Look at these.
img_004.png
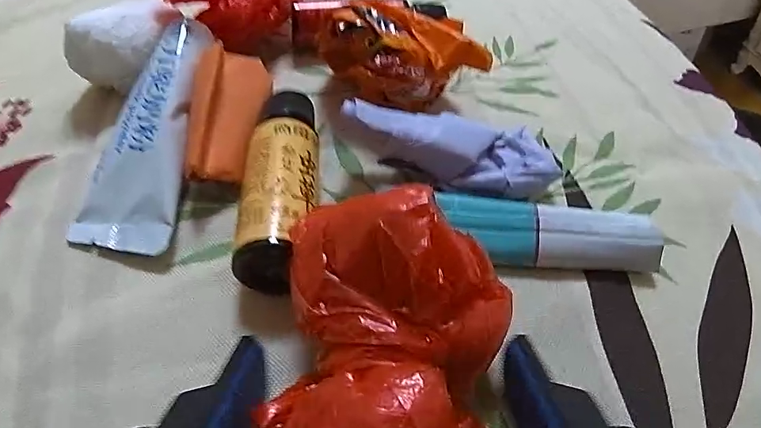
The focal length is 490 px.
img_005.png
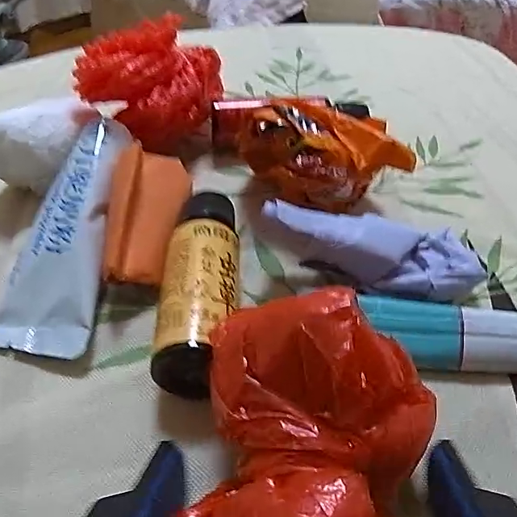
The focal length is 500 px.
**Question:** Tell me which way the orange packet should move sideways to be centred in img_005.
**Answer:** right

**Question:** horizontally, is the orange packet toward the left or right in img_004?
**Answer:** left

